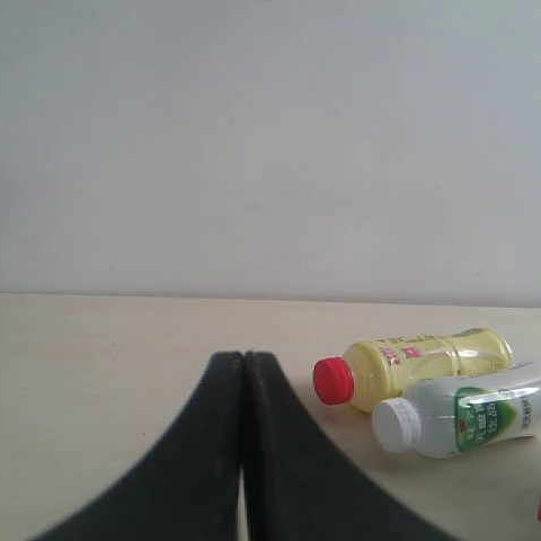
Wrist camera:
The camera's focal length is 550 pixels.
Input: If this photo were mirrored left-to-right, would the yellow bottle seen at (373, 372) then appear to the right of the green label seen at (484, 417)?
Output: Yes
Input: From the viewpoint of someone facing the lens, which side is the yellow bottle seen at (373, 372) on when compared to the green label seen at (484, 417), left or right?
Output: Right
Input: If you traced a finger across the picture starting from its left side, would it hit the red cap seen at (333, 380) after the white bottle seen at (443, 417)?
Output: No
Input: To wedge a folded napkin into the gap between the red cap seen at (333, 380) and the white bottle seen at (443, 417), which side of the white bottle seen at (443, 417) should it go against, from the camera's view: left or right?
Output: Left
